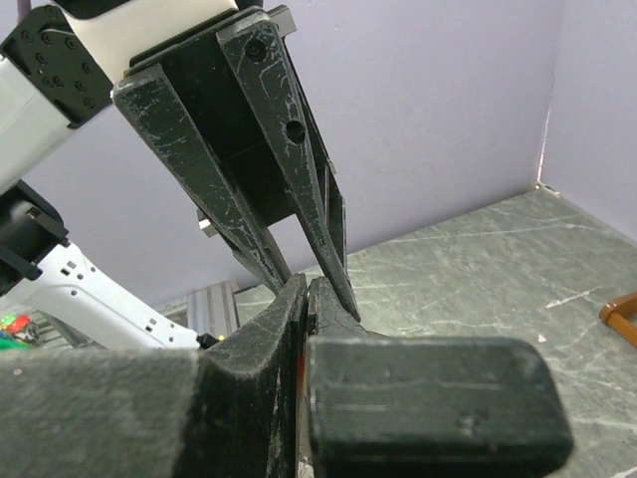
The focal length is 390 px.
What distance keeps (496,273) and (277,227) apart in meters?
0.412

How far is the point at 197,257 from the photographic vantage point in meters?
0.757

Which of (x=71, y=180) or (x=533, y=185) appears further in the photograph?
(x=533, y=185)

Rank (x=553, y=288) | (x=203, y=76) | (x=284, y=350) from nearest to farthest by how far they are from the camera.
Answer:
(x=284, y=350) → (x=203, y=76) → (x=553, y=288)

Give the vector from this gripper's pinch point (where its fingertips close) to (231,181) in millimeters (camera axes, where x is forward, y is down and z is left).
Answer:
(9, -39, 35)

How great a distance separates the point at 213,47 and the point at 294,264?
0.688 m

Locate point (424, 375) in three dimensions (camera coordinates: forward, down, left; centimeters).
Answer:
(3.2, 1.2, -0.8)

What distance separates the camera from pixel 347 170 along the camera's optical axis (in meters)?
0.743

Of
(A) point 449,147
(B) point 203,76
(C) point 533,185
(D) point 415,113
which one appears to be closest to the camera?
(B) point 203,76

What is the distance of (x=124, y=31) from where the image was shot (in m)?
0.139

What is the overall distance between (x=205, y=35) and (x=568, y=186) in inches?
35.14

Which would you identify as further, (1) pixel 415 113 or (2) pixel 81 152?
(1) pixel 415 113

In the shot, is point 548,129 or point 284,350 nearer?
point 284,350

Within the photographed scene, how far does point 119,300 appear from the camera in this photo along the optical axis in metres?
0.426

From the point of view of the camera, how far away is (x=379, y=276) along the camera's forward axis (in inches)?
29.34

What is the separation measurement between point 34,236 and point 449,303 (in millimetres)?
582

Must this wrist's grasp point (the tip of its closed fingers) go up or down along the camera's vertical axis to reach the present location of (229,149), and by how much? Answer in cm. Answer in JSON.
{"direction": "up", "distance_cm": 5.2}

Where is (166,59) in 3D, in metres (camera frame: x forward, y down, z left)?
(0.140, -0.064, 0.057)

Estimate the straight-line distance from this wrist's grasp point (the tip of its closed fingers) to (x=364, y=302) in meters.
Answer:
0.565

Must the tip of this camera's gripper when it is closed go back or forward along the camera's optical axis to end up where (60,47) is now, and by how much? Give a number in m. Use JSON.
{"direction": "forward", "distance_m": 0.081}

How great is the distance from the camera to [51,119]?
26.6 centimetres

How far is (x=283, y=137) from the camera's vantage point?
0.484 ft

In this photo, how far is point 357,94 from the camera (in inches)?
26.30

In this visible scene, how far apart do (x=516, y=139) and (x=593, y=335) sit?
1.417ft

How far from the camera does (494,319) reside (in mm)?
623

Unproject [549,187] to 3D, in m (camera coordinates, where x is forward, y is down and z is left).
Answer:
(0.882, -0.110, -0.508)

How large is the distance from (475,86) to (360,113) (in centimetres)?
22.9
